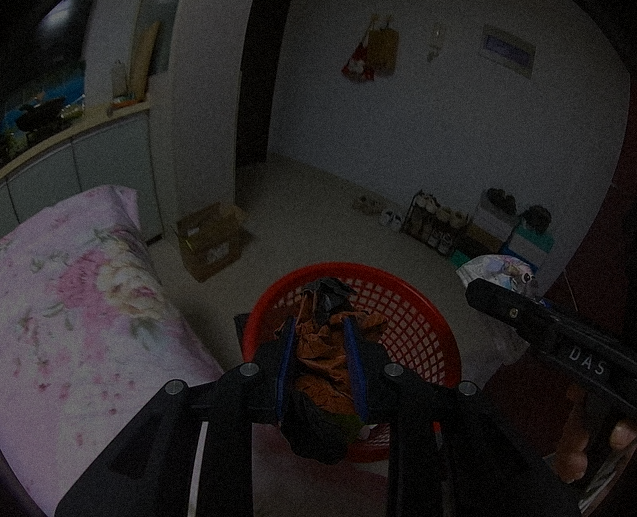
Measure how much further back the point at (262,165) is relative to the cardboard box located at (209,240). 1.20 meters
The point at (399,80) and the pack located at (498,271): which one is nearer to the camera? The pack located at (498,271)
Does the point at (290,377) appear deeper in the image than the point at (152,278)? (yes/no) No
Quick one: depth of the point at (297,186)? 1.92 meters
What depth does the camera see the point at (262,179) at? 1.94 meters
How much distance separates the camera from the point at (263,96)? 1.80 meters
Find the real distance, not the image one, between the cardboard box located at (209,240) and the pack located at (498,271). 1.03 meters
